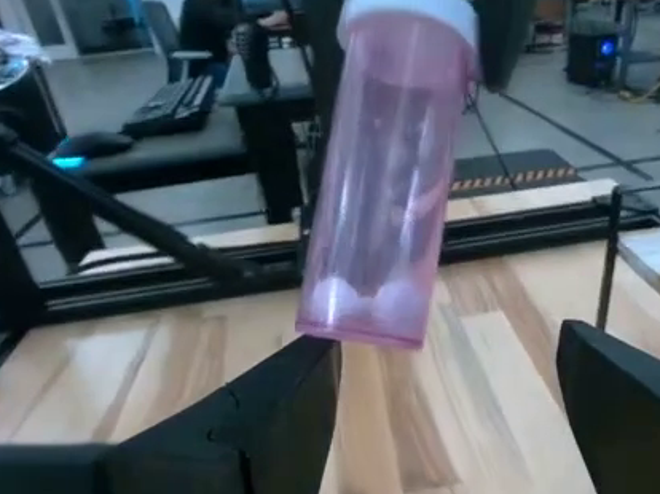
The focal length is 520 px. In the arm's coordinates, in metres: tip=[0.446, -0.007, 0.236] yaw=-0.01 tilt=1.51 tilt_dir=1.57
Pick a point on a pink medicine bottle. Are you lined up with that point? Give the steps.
Pink medicine bottle: at (383, 176)
Going straight down, the gripper lands at: (454, 343)
Offset right in the picture ≈ -0.010 m
Offset up in the picture ≈ -0.006 m (measured in the arm's xy plane; from this camera angle, the point appears above the landing spot)
Picture right, in the arm's axes = (cos(yaw), sin(yaw)) = (cos(-0.01), sin(-0.01)) = (1.000, -0.010)
Picture up, in the arm's axes = (-sin(yaw), cos(yaw)) = (0.010, 1.000)
Move = offset right * picture right + offset up * picture up = -0.010 * (1.000, -0.010) + (-0.006) * (0.010, 1.000) = (-0.010, -0.006) m
New position = tip + move = (0.446, -0.007) + (-0.010, -0.006) = (0.436, -0.013) m
Length of the move = sqrt((-0.010)^2 + (-0.006)^2) = 0.012 m
Lined up (within 0.02 m)? 0.012 < 0.02, so yes
